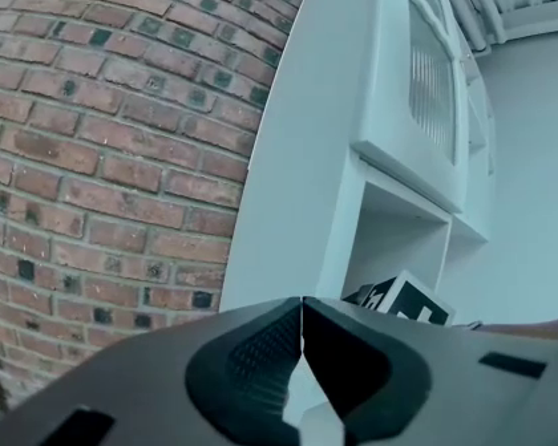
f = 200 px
**Question:** How much is the distance from point (444, 315) to point (389, 239)? Use centimetres.
**Answer:** 27.4

**Question:** Estimate depth: point (282, 138). Use centimetres.
**Answer:** 24.9

**Question:** How much distance lies between point (162, 256) and point (387, 149), point to point? Use centimetres.
**Answer:** 40.7

**Question:** depth of point (367, 77)
Use centimetres.
**Answer:** 12.8

**Question:** Assess if point (444, 315) is at a larger distance from the camera than point (455, 130).
**Answer:** No

**Question:** depth from camera for point (387, 149)
Use centimetres.
**Answer:** 14.0

**Question:** From this vantage point, how far off is point (389, 239)? Use centimetres.
**Answer:** 38.0

**Question:** Point (162, 256) — depth? Use centimetres.
**Answer:** 36.8

